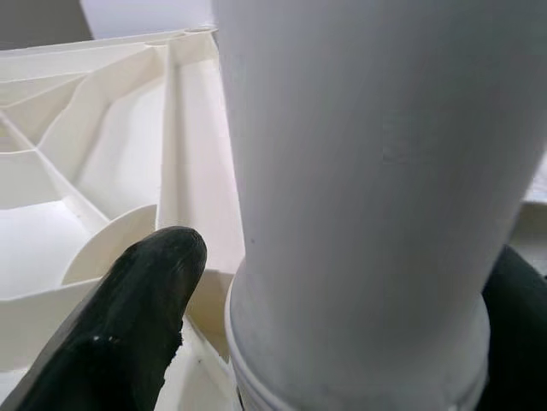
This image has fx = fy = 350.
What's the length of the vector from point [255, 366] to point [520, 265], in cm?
roughly 5.1 cm
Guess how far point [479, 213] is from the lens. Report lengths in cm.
roughly 4.5 cm
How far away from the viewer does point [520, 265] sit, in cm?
roughly 6.2 cm
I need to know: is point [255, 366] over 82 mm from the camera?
no
